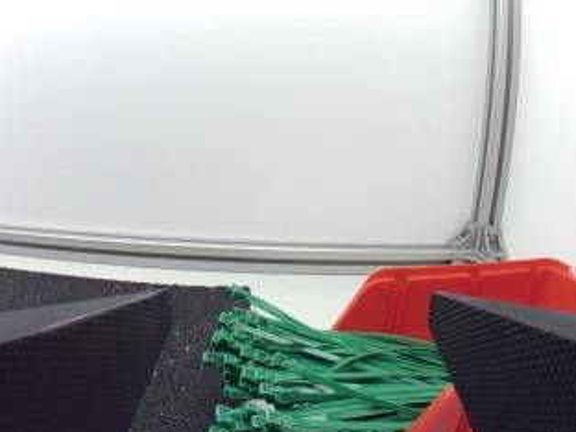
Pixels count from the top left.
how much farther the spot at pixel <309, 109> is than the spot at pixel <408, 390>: 35.8 centimeters.
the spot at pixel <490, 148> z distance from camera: 59.3 centimeters.
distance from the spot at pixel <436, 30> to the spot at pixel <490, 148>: 20.3 centimeters.
